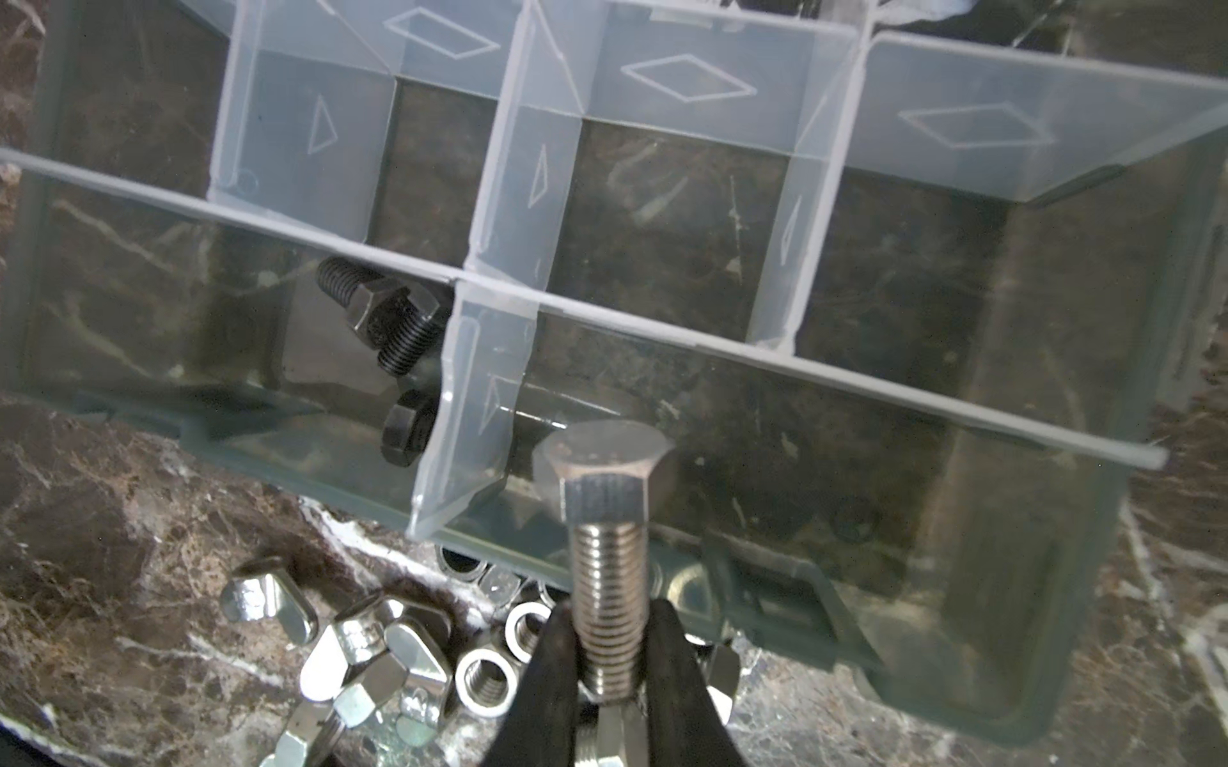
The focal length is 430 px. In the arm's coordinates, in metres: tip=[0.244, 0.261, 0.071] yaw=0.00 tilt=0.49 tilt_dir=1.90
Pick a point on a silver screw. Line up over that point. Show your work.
Silver screw: pixel (609, 598)
Spot straight below the gripper: (608, 625)
Gap right in the picture ≈ 0.003 m
Gap up in the picture ≈ 0.013 m
Picture right, in the arm's axes = (cos(yaw), sin(yaw)) = (cos(0.00), sin(0.00)) = (1.000, 0.000)
Picture up, in the arm's axes = (-sin(yaw), cos(yaw)) = (0.000, 1.000)
Move = gap right × picture right + gap up × picture up = 0.003 × (1.000, 0.000) + 0.013 × (0.000, 1.000) = (0.003, 0.013) m
New position = tip + move = (0.244, 0.261) + (0.003, 0.013) = (0.247, 0.274) m
Distance to move = √(0.003² + 0.013²) = 0.013 m
Lined up before the move (within 0.02 m)? 0.013 < 0.02, so yes
